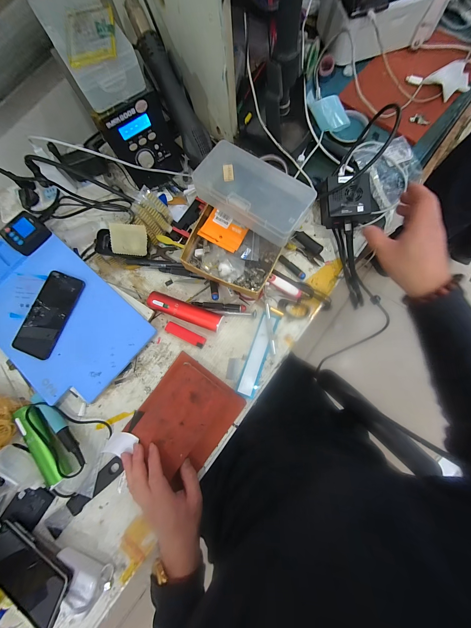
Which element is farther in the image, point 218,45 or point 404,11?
point 404,11

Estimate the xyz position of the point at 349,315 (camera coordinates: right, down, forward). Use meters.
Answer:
(0.569, 0.008, 1.130)

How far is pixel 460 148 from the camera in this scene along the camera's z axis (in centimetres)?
57.7

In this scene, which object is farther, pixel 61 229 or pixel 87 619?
pixel 61 229

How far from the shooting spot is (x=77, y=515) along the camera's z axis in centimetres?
38.4

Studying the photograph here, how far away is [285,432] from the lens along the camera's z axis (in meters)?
0.511

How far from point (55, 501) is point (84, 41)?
2.299ft

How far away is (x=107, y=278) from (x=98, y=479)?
36.5 cm

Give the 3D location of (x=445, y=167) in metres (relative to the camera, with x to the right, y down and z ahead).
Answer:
(0.585, -0.407, 0.627)

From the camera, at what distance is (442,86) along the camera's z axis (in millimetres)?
470

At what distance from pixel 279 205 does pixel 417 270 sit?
0.736 ft

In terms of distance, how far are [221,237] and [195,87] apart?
325 mm

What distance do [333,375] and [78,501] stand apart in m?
0.539

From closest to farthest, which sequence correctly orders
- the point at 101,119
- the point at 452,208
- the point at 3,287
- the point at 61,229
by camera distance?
the point at 101,119 < the point at 3,287 < the point at 61,229 < the point at 452,208

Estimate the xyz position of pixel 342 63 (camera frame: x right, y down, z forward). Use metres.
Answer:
(0.242, -0.566, 0.509)

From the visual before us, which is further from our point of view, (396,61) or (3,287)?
(396,61)

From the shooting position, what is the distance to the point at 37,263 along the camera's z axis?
0.457 metres

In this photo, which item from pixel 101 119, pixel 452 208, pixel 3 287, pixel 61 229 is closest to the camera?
pixel 101 119

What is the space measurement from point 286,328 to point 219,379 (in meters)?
0.156

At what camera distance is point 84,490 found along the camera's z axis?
15.17 inches

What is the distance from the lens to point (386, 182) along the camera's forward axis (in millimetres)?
448

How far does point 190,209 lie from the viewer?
47.2 cm

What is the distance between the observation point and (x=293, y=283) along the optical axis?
0.432 meters
